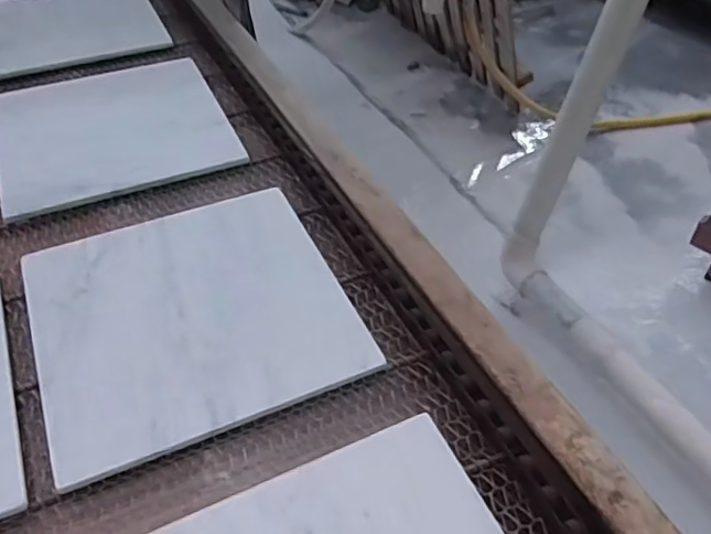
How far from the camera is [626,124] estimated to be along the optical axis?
2161 mm

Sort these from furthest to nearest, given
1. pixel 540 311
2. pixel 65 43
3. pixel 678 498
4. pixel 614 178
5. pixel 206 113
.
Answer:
1. pixel 614 178
2. pixel 540 311
3. pixel 678 498
4. pixel 65 43
5. pixel 206 113

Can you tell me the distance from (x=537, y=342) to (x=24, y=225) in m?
1.136

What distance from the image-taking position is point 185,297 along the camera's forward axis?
2.237 ft

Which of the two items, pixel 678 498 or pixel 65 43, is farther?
pixel 678 498

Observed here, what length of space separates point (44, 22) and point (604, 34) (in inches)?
40.70

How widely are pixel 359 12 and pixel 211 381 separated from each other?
8.106ft

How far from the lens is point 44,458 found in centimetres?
56.8

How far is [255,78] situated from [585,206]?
3.984 feet

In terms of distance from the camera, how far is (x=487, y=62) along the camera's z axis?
2.113 metres

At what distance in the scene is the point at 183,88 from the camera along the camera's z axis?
0.960 meters

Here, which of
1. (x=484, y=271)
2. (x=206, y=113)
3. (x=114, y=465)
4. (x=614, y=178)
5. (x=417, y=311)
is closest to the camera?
(x=114, y=465)

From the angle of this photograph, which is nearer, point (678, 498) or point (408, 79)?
point (678, 498)

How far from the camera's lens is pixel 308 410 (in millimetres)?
603

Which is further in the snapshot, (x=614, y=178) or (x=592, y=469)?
(x=614, y=178)

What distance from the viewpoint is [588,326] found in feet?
4.721

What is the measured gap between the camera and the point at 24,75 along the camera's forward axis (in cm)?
102.8

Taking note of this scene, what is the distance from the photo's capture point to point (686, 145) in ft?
6.885

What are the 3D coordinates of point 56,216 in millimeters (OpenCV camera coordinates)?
(-359, -60, 789)

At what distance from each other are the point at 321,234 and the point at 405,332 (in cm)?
17.0

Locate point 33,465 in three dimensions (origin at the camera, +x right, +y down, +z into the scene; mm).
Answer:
(-275, 169, 561)

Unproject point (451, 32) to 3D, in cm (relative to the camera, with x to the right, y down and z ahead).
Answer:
(34.5, -84.2, 233.6)

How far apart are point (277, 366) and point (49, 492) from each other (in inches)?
8.48
